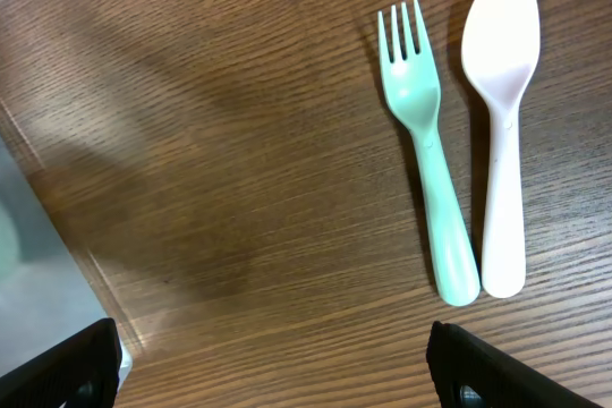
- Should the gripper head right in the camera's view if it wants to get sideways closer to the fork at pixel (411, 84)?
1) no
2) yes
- 2) yes
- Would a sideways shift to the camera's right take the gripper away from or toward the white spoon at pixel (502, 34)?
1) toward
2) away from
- 1) toward
